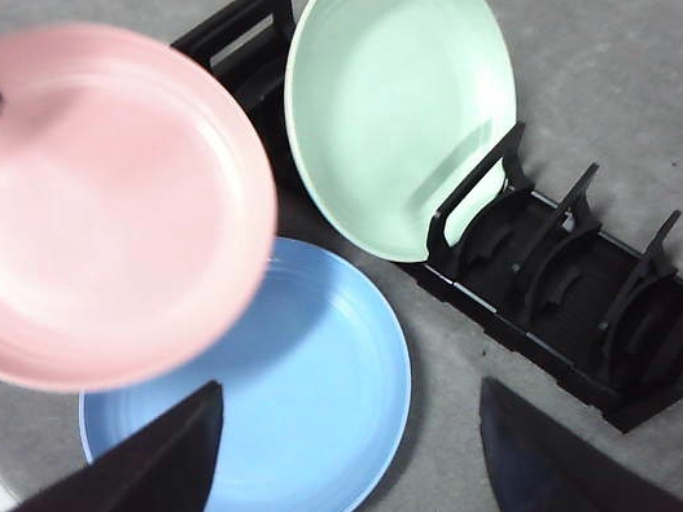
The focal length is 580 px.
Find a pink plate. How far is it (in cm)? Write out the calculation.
Position in the image: (100, 214)
Endpoints: (98, 389), (101, 26)
Apparent span = √((101 − 98)² + (389 − 26)²) = 363 px
Physical span ≈ 18.8 cm
Distance = focal length × physical span ÷ apparent span = 580 × 18.8 ÷ 363 = 30.0 cm
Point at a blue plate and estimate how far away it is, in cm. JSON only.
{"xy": [310, 370], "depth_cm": 38.0}
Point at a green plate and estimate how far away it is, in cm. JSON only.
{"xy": [399, 97], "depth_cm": 40.6}
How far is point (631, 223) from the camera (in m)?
0.450
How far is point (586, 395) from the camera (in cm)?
37.4
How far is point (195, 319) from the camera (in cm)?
31.2
